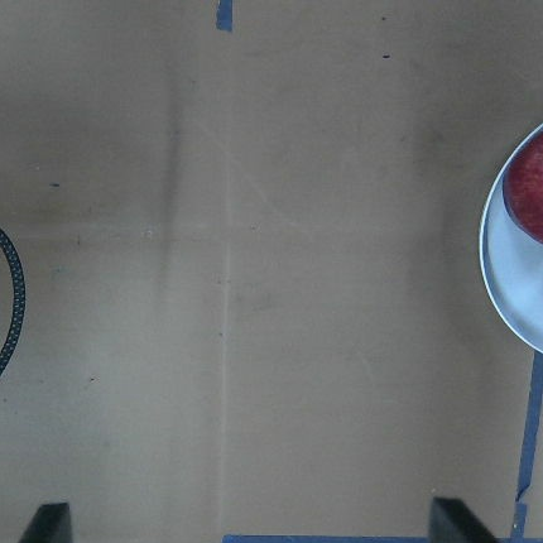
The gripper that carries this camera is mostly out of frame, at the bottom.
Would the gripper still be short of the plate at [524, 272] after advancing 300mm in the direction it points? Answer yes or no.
No.
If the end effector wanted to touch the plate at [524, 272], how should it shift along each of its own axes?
Right by 8.4in; up by 2.2in; forward by 10.1in.
